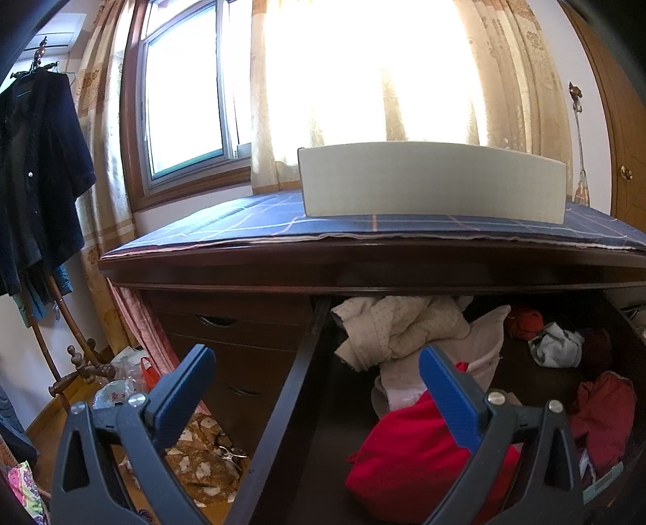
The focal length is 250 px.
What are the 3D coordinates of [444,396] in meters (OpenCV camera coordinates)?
(0.050, 0.048, 0.080)

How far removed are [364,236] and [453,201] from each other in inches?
5.43

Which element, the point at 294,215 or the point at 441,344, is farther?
the point at 294,215

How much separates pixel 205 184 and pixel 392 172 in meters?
0.843

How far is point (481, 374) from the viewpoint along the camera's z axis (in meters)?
0.148

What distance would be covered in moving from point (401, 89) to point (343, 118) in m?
0.204

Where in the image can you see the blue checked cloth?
(250, 221)

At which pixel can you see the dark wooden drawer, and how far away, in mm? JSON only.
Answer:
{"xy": [282, 404], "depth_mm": 142}

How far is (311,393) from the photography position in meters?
0.174

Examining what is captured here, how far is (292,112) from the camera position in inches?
25.36

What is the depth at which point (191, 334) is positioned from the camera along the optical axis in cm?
37.8

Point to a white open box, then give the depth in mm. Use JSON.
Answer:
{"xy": [431, 181], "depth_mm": 242}

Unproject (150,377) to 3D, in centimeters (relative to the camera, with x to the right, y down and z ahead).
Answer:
(-67.7, 41.4, 77.6)

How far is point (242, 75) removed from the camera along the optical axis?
705mm

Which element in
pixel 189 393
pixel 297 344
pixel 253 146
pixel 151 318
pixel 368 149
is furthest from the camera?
pixel 253 146

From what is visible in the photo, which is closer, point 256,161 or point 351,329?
point 351,329

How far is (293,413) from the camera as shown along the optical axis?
138 millimetres

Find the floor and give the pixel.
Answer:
(219, 513)

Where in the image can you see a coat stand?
[56,296]

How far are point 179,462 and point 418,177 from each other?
3.031 ft

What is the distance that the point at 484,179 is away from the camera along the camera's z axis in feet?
0.728

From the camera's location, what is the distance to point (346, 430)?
181mm
